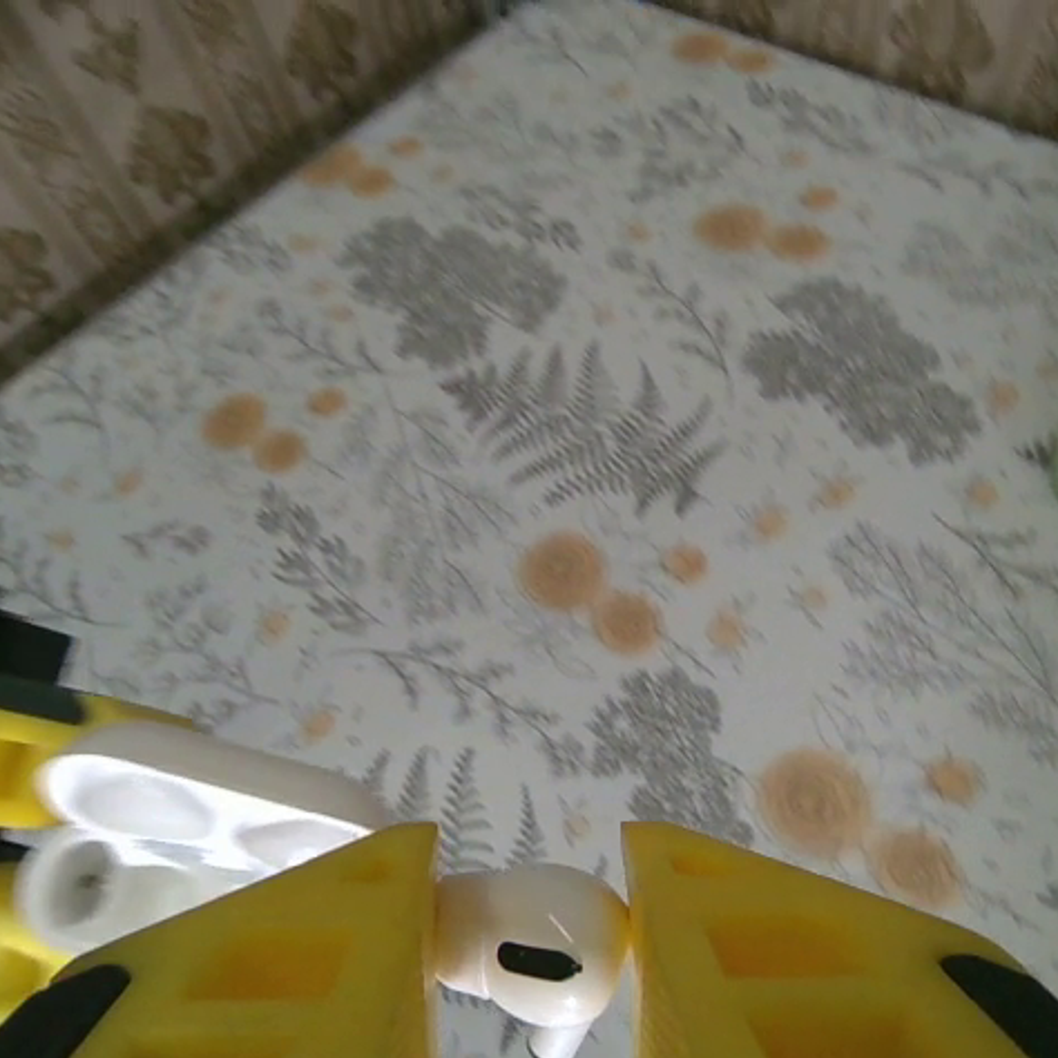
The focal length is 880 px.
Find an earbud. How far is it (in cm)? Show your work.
Pixel: (525, 949)
Opposite edges: (487, 996), (574, 869)
Apparent span = √((574 - 487)² + (996 - 869)²) = 154 px
Real span ≈ 1.5 cm
Distance = focal length × real span / apparent span = 880 × 1.5 / 154 = 8.6 cm
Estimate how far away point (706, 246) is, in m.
0.501
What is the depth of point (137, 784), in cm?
14.0
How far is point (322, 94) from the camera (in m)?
0.673
